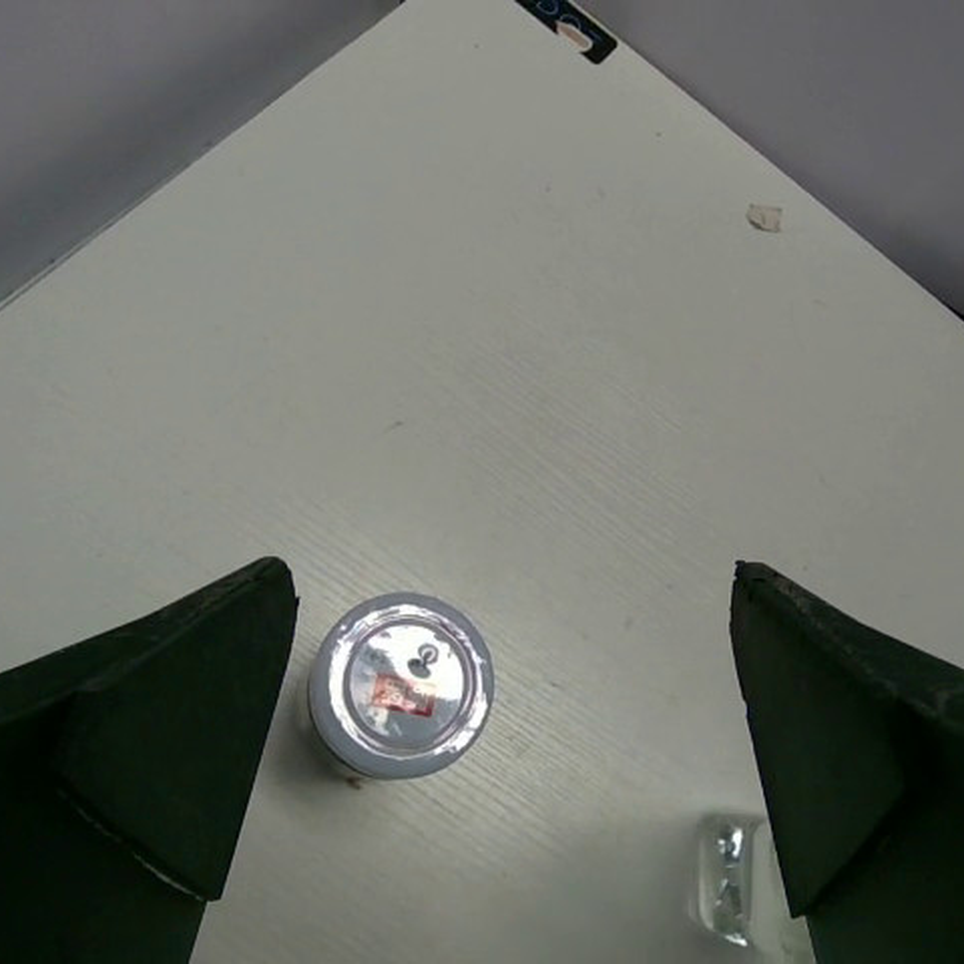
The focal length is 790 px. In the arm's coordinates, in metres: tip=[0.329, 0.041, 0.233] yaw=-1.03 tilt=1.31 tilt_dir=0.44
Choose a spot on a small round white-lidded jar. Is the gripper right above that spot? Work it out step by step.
Small round white-lidded jar: pixel (402, 673)
Where the gripper would land: (378, 683)
Offset right in the image ~ 0.007 m
Offset up in the image ~ 0.004 m
Image right, in the arm's axes = (cos(yaw), sin(yaw)) = (cos(-1.03), sin(-1.03)) = (0.515, -0.857)
Image up, in the arm's axes = (-sin(yaw), cos(yaw)) = (0.857, 0.515)
Move = offset right * image right + offset up * image up = 0.007 * (0.515, -0.857) + 0.004 * (0.857, 0.515) = (0.007, -0.004) m
Target = tip + move = (0.329, 0.041) + (0.007, -0.004) = (0.336, 0.037) m
Length of the move = sqrt(0.007**2 + (-0.004)**2) = 0.008 m
Lined up (within 0.02 m)? 0.008 < 0.02, so yes
